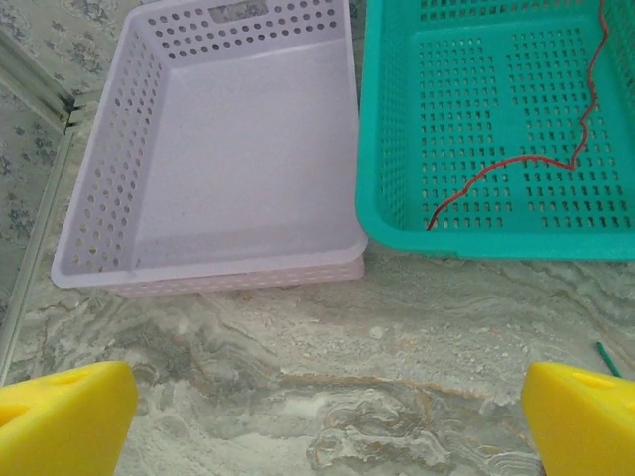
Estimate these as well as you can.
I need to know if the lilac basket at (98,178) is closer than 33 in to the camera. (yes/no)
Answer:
yes
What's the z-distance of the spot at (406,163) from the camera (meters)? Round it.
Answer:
Roughly 0.37 m from the viewpoint.
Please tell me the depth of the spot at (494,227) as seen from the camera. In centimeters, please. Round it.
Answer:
Approximately 34 cm.
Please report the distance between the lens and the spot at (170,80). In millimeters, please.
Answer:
Roughly 498 mm from the viewpoint.
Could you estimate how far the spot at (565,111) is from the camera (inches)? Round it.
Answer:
It's 15 in away.
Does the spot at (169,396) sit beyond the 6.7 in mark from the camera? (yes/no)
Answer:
yes
